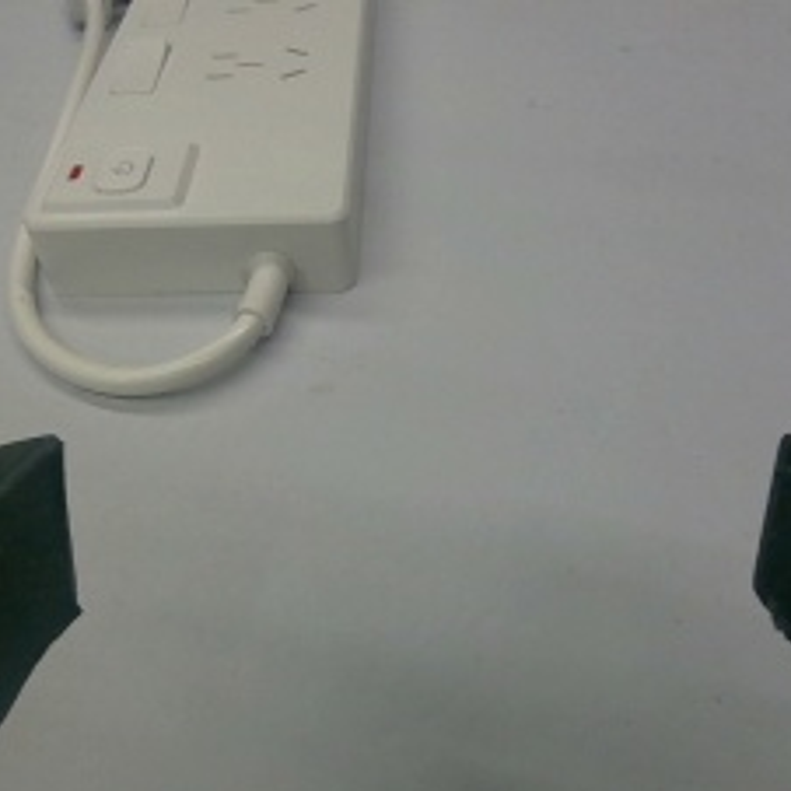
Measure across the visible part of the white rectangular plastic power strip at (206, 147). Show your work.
Actual span ≈ 8.6 cm
Opposite edges: (61, 147), (358, 147)
Apparent span = 358 - 61 = 297 px
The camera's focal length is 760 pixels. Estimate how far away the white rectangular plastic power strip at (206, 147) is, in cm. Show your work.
Depth = focal length · actual span / apparent span = 760 · 8.6 / 297 = 22.0 cm
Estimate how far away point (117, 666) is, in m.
0.15
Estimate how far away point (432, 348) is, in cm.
19.6
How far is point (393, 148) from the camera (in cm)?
25.1
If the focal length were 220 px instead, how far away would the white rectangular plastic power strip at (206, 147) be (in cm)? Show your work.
Depth = focal length · actual span / apparent span = 220 · 8.6 / 297 = 6.4 cm
